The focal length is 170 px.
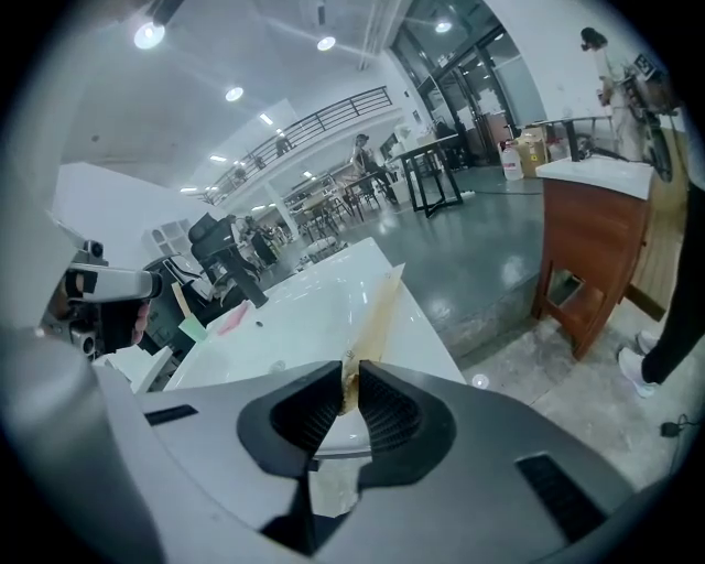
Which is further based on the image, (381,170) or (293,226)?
(293,226)

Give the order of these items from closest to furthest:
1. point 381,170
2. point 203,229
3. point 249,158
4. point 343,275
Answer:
point 343,275 → point 203,229 → point 381,170 → point 249,158

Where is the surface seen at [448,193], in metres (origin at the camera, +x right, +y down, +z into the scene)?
(1.575, -1.410, 2.303)

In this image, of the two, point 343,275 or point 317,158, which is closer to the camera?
point 343,275

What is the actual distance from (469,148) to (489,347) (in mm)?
5334

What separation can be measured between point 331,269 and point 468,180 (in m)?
3.651

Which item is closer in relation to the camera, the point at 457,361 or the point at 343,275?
the point at 343,275

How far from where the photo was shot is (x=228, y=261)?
394 millimetres

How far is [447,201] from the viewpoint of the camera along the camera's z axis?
189.1cm

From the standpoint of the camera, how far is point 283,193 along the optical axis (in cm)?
583.1

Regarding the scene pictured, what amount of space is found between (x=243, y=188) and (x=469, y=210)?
701.4cm

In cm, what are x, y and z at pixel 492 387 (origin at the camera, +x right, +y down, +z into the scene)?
(61.1, 46.2, 51.9)

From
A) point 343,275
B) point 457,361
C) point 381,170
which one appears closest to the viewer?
point 343,275

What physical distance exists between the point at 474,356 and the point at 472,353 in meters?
0.021

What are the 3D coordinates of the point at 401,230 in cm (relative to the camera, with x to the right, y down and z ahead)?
(58.5, -58.1, 186.8)

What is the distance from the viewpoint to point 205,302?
4.263ft

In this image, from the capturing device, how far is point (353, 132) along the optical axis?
466.2 cm

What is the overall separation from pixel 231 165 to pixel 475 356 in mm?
8249

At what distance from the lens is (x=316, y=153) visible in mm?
4958

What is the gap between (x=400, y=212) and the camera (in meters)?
2.557

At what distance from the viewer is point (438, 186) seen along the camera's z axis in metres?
1.989

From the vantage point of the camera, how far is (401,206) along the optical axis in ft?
9.310

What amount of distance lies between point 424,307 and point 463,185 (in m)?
2.822
